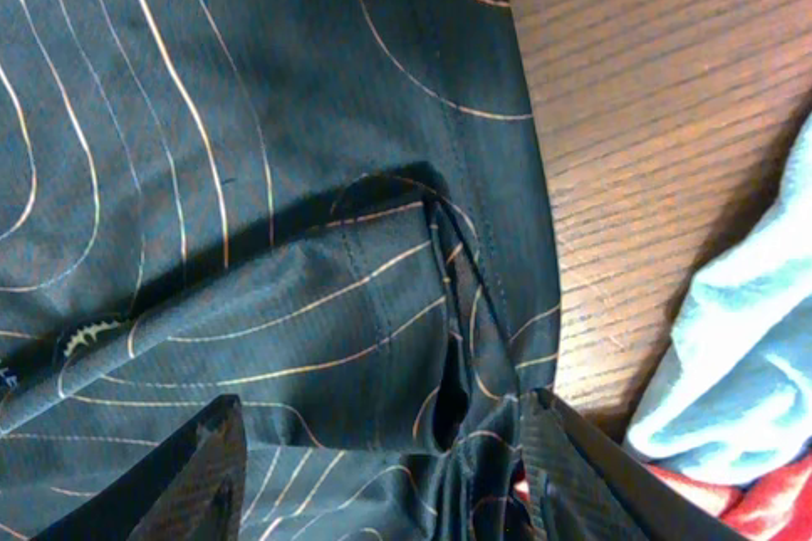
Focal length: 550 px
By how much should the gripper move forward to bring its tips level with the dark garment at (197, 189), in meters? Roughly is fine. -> 0.05m
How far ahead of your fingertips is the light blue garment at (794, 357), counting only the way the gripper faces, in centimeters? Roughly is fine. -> 4cm
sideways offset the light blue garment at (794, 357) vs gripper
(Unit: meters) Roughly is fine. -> right: 0.11m
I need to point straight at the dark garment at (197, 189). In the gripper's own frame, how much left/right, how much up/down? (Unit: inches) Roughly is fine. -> left: 2in, up: 1in
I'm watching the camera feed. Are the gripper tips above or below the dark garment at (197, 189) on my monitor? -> below
